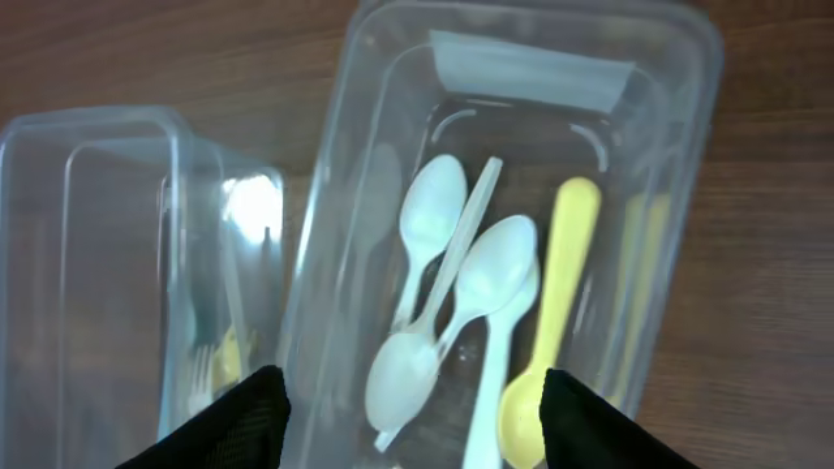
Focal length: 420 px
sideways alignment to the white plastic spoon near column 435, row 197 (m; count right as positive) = 0.013
